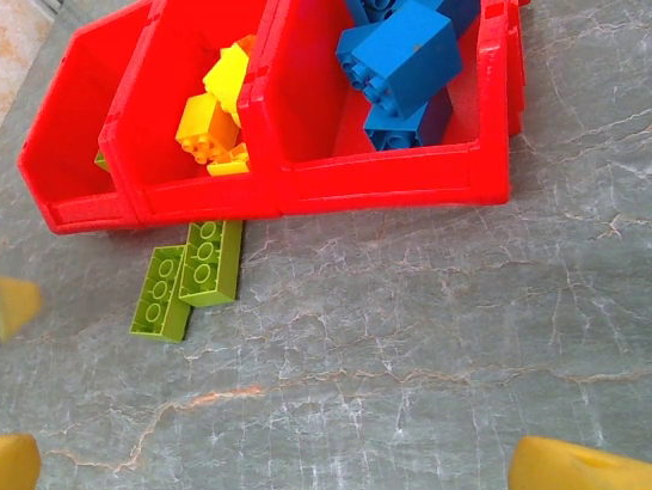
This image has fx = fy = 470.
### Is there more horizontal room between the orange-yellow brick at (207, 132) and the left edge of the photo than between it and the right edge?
No.

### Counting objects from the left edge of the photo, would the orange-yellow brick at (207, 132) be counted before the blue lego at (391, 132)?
Yes.

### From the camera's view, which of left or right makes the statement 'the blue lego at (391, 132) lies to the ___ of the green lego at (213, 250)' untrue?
Left.

